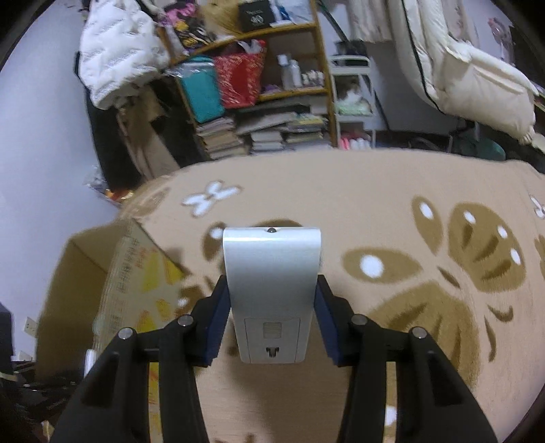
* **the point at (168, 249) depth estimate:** 28.6 centimeters
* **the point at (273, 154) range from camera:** 41.6 centimeters
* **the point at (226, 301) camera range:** 10.5 centimeters
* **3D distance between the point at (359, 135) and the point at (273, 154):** 85.0 centimeters
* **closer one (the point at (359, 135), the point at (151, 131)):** the point at (151, 131)
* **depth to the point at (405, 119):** 100.6 centimeters
